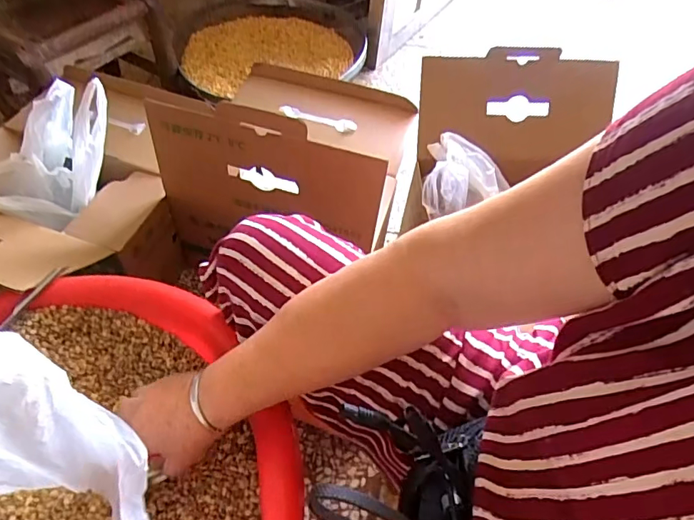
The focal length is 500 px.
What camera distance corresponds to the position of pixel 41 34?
106.6 cm

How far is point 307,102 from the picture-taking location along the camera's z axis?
1126 millimetres

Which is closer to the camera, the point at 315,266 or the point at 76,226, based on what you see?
the point at 315,266

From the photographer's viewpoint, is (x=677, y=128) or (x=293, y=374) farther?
(x=293, y=374)

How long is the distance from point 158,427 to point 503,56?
2.786ft

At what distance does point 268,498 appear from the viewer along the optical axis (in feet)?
1.413

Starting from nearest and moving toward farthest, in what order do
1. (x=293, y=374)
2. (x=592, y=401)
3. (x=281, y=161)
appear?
(x=592, y=401) < (x=293, y=374) < (x=281, y=161)

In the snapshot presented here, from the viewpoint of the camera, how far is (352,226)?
0.788 m

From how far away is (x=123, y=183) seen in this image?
91.1cm

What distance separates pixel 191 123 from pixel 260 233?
37.7 centimetres

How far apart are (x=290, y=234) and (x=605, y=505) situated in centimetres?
30.7

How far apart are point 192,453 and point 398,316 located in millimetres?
223

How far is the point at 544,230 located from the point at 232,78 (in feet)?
4.582

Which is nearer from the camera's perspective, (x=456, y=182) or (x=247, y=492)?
(x=247, y=492)

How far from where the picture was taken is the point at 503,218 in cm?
30.4

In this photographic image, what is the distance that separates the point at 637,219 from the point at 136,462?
14.29 inches

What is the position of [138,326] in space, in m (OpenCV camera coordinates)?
(-0.275, 0.088, 0.641)

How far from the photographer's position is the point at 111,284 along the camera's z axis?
63.3cm

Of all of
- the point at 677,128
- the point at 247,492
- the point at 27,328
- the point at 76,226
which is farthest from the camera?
the point at 76,226

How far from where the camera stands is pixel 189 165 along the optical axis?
0.810 meters

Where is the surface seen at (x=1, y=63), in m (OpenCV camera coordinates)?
(-0.773, -0.439, 1.076)

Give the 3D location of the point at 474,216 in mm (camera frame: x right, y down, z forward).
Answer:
(82, -28, 325)

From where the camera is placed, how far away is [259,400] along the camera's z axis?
40.5cm
